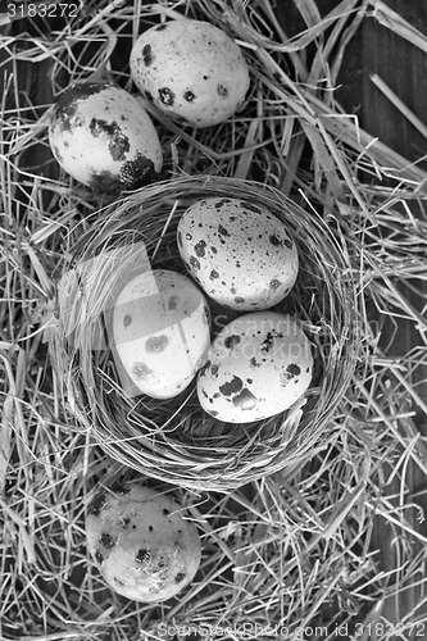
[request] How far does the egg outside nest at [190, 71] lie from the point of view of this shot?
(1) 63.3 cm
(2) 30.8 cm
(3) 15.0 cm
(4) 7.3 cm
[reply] 2
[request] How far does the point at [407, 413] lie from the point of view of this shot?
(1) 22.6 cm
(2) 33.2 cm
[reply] 2
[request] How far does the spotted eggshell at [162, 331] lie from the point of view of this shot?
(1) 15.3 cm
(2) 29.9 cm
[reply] 2
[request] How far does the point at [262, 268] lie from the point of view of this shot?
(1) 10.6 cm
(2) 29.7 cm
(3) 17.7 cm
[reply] 2
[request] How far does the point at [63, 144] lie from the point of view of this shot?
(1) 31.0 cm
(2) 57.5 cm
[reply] 1
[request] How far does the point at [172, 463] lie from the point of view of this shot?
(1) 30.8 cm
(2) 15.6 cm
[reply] 1
